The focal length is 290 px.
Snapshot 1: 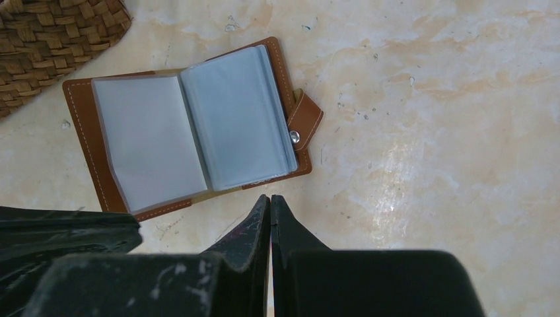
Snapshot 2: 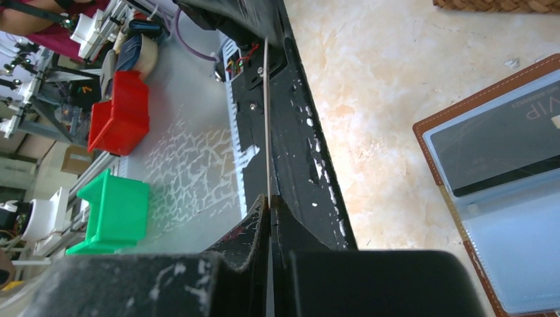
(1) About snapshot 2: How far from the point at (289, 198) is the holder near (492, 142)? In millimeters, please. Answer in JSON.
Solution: {"value_mm": 191}
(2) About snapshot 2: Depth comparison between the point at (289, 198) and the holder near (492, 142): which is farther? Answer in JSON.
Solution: {"value": "point at (289, 198)"}
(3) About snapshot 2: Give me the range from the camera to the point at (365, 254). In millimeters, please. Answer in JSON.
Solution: {"value_mm": 34}
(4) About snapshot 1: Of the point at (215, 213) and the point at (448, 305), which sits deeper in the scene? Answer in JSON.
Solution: {"value": "point at (215, 213)"}
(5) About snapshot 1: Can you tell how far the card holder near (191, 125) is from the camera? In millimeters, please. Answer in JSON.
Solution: {"value_mm": 217}
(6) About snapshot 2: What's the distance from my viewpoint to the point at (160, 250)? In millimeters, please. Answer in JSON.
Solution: {"value_mm": 454}
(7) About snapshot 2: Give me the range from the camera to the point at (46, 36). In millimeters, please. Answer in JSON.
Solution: {"value_mm": 1127}
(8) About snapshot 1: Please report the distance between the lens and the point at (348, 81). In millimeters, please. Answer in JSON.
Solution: {"value_mm": 206}
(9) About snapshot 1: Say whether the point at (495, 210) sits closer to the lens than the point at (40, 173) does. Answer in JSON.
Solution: {"value": true}
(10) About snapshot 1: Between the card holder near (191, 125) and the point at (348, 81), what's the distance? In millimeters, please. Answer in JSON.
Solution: {"value_mm": 121}
